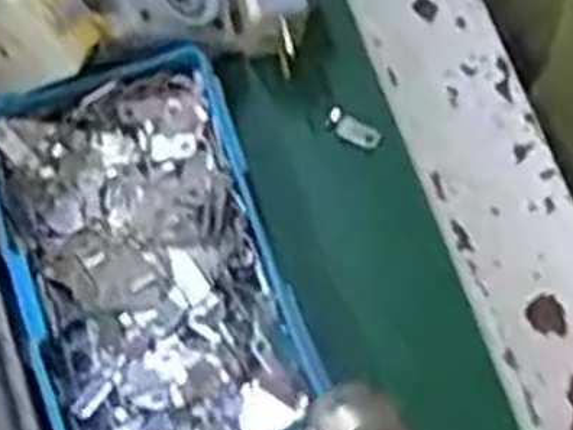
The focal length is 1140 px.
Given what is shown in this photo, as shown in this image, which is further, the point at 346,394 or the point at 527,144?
the point at 527,144

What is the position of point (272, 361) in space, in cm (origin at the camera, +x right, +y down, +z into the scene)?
(-0.4, 3.9, 31.0)

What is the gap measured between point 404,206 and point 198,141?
0.071m

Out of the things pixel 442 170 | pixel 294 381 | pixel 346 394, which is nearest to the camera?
pixel 346 394

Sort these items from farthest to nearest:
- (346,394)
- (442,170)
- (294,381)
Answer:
(442,170)
(294,381)
(346,394)

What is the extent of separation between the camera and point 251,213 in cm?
31.5

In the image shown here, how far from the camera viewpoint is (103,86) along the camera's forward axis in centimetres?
32.0

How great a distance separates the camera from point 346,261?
1.139 ft

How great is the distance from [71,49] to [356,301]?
11.5 cm

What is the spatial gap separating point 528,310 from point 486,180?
40 mm

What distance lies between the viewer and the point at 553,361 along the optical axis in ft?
1.072

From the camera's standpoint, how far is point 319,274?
0.344 m

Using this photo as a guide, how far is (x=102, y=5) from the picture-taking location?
0.320 meters

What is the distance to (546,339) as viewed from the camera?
12.92 inches

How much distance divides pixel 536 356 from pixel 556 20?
0.110 m

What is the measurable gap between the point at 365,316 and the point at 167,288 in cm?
6.6

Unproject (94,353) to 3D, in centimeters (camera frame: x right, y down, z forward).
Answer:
(-5.2, 3.8, 31.0)

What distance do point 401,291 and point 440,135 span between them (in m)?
0.049

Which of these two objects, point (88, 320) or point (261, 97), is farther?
point (261, 97)

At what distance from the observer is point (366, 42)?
1.149 feet

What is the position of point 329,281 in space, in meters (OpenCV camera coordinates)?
(0.013, 0.020, 0.345)

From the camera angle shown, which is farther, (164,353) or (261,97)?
(261,97)

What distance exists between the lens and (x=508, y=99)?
34.7 centimetres
